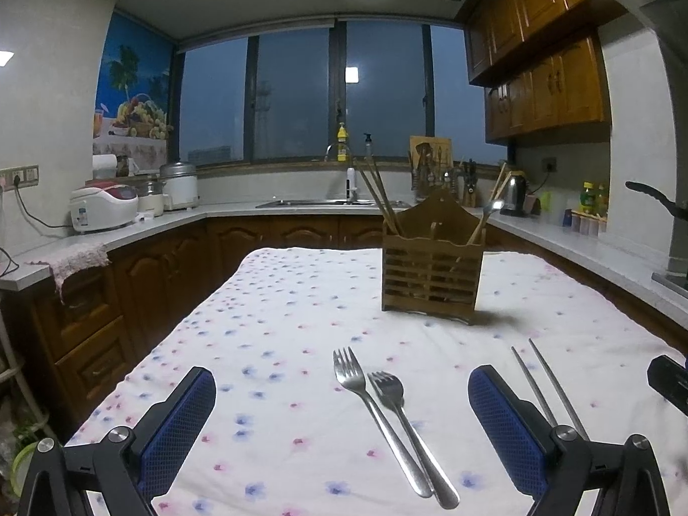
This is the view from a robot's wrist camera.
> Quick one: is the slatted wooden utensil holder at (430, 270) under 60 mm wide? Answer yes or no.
no
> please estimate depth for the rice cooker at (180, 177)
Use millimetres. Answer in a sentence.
I'd estimate 1608 mm.
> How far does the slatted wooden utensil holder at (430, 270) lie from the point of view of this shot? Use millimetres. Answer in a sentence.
Its depth is about 428 mm.
